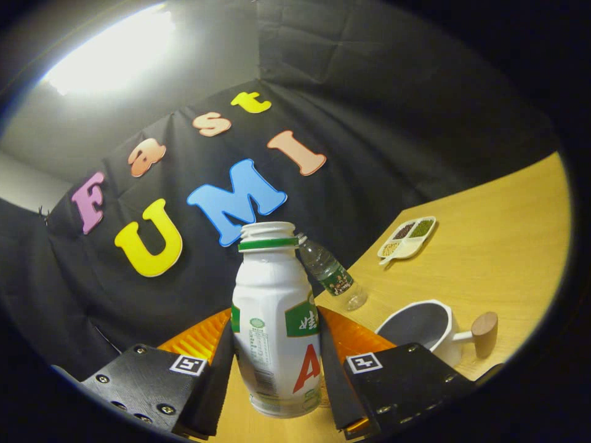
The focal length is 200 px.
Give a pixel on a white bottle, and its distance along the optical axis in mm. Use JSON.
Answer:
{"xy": [274, 320], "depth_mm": 91}

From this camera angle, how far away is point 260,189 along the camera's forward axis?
30.76 inches

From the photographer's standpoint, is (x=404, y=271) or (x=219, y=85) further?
(x=219, y=85)

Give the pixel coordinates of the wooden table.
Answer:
[495,246]

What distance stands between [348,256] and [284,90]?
1048mm

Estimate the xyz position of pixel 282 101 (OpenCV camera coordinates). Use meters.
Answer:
(-0.052, -0.746, 0.907)

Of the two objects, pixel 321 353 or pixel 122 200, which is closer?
pixel 321 353

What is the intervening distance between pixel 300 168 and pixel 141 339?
1104mm

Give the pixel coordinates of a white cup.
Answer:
(422, 329)

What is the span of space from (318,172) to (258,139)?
0.32 m

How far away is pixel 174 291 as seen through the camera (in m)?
0.63

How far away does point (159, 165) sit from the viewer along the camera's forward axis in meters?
0.76

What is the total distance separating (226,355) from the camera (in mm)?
82

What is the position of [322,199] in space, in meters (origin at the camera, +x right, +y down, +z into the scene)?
(0.108, -0.101, 0.805)

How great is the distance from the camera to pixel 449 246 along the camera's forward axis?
328mm

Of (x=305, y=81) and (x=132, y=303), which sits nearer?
(x=132, y=303)

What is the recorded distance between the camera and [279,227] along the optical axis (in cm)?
10.7

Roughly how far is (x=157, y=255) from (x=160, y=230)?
11.6cm

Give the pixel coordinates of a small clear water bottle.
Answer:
(332, 274)

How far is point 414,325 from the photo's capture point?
0.12 meters

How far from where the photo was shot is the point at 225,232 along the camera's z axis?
28.42 inches

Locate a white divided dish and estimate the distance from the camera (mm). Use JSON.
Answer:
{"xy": [407, 239], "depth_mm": 468}
